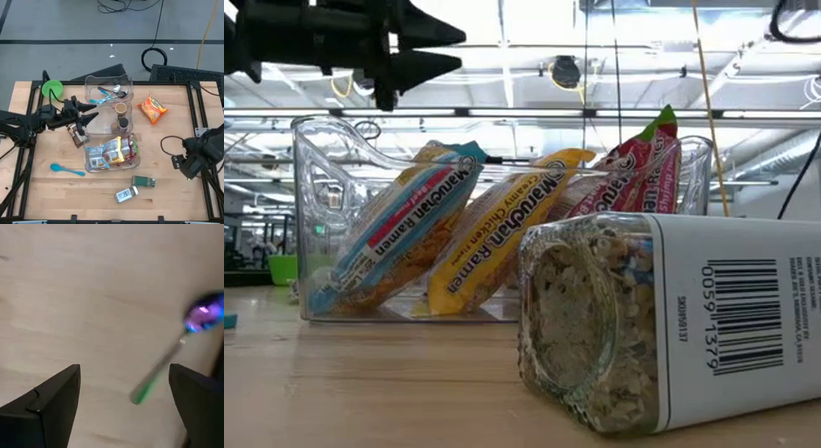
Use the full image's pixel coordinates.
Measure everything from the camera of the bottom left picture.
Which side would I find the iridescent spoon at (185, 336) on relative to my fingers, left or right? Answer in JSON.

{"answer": "right"}

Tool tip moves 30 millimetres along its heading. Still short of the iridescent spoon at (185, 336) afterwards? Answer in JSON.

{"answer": true}

